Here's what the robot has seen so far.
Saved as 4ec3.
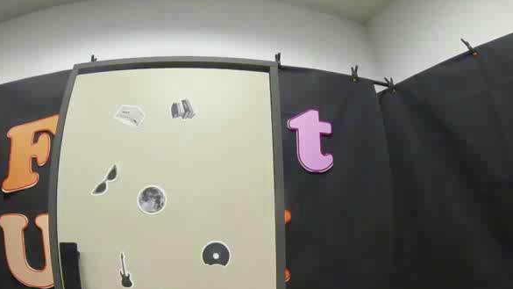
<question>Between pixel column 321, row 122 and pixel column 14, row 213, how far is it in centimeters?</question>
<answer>124.2cm</answer>
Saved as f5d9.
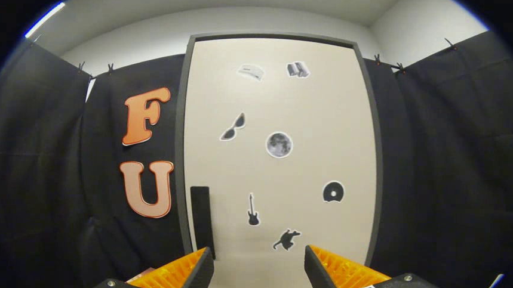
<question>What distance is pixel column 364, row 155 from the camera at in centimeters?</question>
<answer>33.8cm</answer>
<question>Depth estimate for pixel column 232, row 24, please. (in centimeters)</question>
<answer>116.3cm</answer>
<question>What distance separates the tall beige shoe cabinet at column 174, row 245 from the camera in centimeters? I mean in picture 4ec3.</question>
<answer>40.1cm</answer>
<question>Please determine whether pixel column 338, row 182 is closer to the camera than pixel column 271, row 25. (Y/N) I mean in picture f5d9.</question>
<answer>Y</answer>
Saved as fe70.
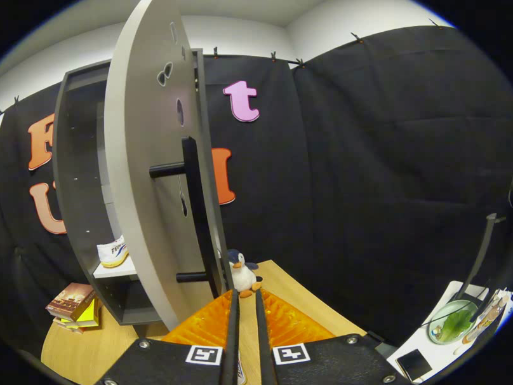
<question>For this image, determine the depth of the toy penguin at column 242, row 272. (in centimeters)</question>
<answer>69.1cm</answer>
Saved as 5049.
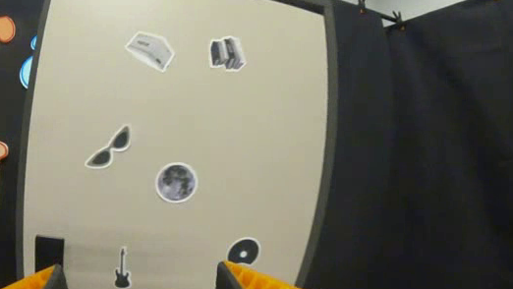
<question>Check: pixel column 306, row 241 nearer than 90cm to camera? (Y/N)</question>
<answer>Y</answer>
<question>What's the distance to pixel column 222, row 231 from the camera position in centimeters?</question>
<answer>34.4cm</answer>
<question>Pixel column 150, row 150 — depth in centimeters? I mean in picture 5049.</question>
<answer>31.2cm</answer>
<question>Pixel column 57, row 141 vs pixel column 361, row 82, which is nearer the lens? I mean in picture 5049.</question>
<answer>Pixel column 57, row 141</answer>
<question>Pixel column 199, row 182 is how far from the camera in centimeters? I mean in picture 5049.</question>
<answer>33.3cm</answer>
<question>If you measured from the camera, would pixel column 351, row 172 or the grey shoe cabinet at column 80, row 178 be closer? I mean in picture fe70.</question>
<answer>The grey shoe cabinet at column 80, row 178</answer>
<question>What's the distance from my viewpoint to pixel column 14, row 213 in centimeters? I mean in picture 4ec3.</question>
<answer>76.6cm</answer>
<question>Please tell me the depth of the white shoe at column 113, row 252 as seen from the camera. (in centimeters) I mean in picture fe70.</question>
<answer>39.6cm</answer>
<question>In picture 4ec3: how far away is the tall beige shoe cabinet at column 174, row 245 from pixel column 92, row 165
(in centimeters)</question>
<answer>20.4cm</answer>
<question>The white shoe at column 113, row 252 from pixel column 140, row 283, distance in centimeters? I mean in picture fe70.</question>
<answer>24.5cm</answer>
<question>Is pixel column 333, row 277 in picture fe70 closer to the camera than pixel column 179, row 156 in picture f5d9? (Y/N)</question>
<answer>N</answer>
